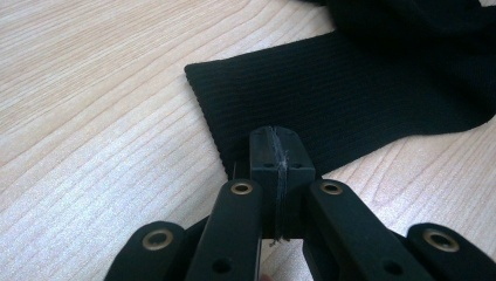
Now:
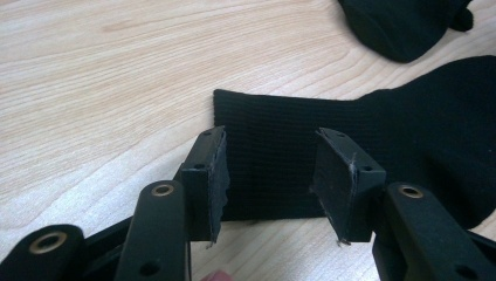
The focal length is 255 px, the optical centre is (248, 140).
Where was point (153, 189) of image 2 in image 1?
on the gripper
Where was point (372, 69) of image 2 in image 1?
[280, 15]
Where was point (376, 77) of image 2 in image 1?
[284, 25]
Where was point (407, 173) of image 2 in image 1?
[318, 136]
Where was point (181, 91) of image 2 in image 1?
[31, 84]
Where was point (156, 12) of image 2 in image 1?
out of view
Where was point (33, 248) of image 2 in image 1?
on the gripper
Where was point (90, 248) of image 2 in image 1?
on the gripper
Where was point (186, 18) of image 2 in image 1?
out of view
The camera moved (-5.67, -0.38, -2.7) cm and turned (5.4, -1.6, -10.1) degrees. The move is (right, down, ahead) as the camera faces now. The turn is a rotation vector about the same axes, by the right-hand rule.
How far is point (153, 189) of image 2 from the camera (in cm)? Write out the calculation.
Match in image 1: it moves with the camera, so can't triangulate
Depth by eye: about 6.7 cm
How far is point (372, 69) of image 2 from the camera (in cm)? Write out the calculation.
Match in image 1: (280, 15)
Lens distortion: small
Corrected for the turn = (280, 15) rotated by (-5.4, 1.6, 10.1) degrees = (305, 51)
Parallax in x = 305 - 372 = -67 px
Pixels from centre = 305 - 248 = 57 px
Depth = (focal length * move right - pixels from centre * move ahead) / parallax = (255 * (-5.67) - 57 * (-2.7)) / (-67) = (-1445.85 - (-153.9)) / (-67) = -1291.95 / (-67) = 19.3 cm
